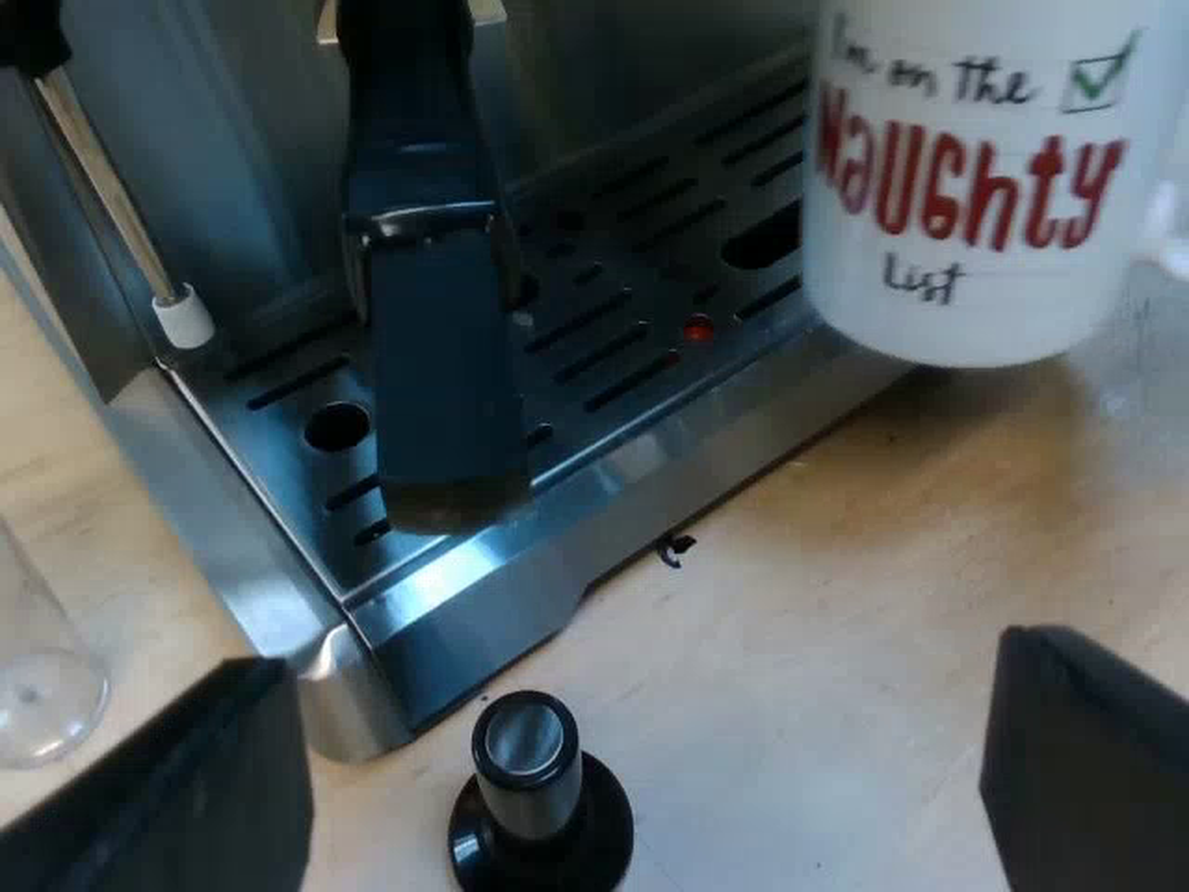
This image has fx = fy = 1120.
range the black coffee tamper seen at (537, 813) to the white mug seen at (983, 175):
17.3 cm
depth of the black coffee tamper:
26.5 cm
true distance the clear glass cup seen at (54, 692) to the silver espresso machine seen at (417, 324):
22.2 cm
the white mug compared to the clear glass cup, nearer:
the white mug
